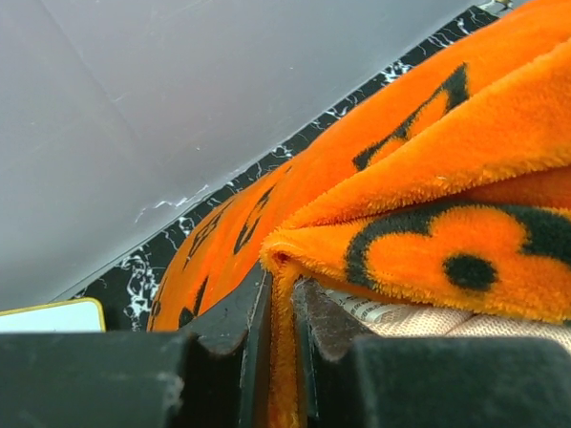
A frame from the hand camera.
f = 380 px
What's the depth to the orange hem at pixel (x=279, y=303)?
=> About 11.3 centimeters
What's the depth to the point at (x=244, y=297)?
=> About 9.8 centimeters
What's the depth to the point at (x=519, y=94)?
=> About 9.3 centimeters
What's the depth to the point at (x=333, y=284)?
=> About 11.6 centimeters
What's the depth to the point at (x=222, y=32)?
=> About 48.7 centimeters
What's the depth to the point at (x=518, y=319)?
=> About 9.3 centimeters
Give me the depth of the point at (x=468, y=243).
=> About 10.0 centimeters
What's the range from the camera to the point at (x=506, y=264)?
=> About 9.5 centimeters
